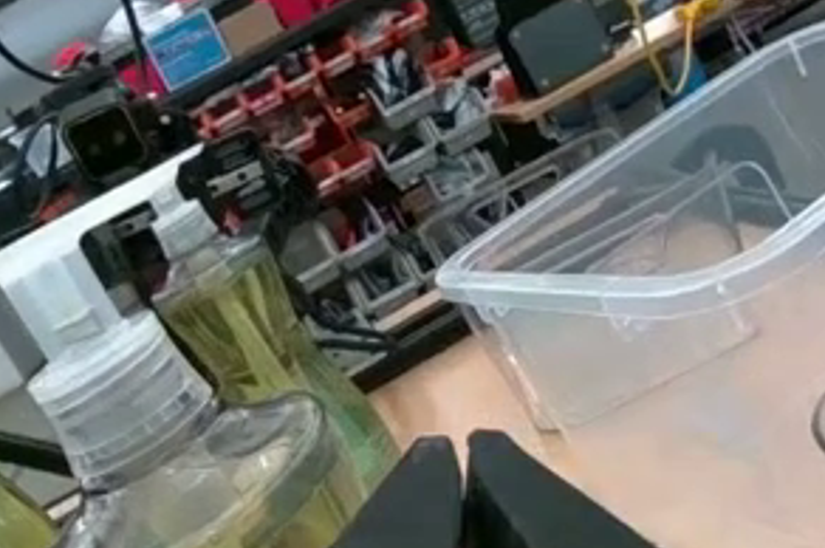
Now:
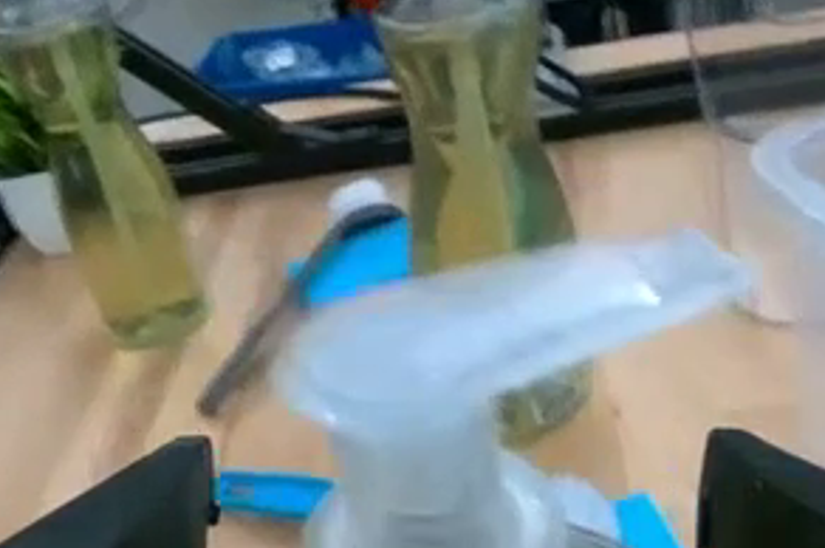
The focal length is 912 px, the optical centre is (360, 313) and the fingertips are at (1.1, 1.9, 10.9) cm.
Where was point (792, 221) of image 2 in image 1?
[488, 310]
